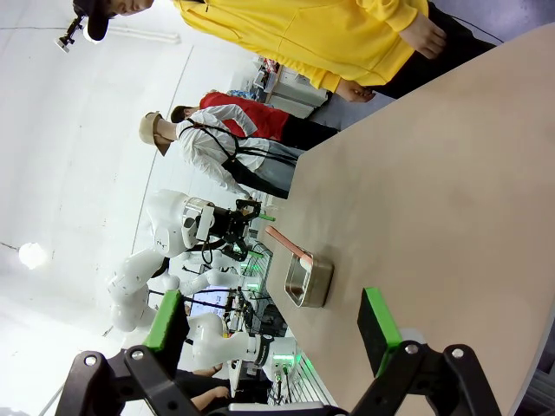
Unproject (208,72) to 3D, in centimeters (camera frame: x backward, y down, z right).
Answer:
(-471.3, -230.3, -116.9)

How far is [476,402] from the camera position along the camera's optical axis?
64 millimetres

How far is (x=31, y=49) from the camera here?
3.584 m

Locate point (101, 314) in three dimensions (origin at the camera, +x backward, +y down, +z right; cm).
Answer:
(-431.3, 164.2, -288.6)

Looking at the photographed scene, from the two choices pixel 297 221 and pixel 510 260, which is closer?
pixel 510 260

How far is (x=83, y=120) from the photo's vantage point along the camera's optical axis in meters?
4.133

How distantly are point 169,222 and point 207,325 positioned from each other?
516mm

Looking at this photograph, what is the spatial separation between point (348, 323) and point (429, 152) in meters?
0.342

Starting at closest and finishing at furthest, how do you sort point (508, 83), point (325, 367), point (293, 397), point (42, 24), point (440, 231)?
point (508, 83) < point (440, 231) < point (325, 367) < point (293, 397) < point (42, 24)

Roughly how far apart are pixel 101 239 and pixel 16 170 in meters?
1.952

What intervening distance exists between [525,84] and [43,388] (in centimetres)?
404.5

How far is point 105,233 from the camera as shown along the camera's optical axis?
14.210 feet

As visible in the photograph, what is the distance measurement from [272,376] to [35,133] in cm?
513.0

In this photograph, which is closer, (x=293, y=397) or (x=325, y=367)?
(x=325, y=367)

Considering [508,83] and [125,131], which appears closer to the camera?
[508,83]

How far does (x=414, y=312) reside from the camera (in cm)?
38.9

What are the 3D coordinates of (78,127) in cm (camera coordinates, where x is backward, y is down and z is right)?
(-410.9, -133.5, -317.1)

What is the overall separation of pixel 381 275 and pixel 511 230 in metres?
0.258

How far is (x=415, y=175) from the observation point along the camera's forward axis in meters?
0.473

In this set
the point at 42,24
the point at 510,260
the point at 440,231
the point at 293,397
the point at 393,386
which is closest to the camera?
the point at 393,386

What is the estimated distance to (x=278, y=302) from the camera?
1.059 meters

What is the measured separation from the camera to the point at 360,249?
603 mm

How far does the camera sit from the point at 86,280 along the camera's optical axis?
4.245m
